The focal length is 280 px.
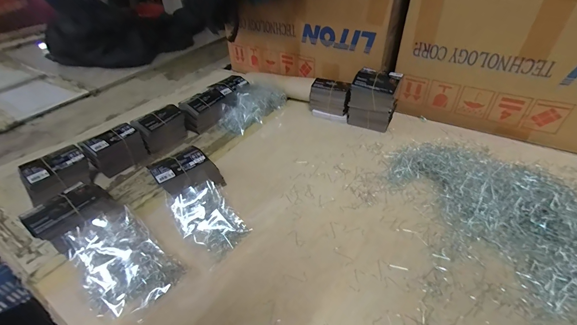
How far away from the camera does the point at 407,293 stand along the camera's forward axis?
1.285 feet

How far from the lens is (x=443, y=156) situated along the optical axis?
0.523 m

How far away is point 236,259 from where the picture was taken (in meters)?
0.440

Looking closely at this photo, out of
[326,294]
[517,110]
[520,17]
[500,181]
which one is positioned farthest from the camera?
[517,110]

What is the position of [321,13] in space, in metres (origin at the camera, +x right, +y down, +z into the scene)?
(0.089, -0.396, 0.744)

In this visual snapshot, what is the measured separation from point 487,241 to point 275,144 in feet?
1.469

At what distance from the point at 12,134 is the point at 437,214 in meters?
1.029

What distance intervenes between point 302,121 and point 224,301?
1.626 ft

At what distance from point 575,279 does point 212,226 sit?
1.734 ft

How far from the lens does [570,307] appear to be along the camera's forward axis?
36.9 centimetres

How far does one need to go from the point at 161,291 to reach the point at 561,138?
0.858m

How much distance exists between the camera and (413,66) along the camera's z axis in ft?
2.312

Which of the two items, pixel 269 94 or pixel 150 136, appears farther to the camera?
pixel 269 94

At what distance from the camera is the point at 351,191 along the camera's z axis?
54.6 cm

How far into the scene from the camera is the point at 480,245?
44.7 centimetres

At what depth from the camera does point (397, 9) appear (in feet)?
2.157

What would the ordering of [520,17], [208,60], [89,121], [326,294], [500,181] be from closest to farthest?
[326,294] < [500,181] < [520,17] < [89,121] < [208,60]

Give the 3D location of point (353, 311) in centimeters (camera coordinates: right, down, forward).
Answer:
(8.8, 20.1, 37.7)

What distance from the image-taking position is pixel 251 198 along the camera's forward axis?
1.798 feet

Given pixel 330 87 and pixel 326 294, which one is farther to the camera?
pixel 330 87

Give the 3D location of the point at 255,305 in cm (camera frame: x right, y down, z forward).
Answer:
(-4.5, 19.9, 38.9)

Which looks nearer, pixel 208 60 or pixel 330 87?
pixel 330 87

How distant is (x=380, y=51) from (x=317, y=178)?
0.394 m
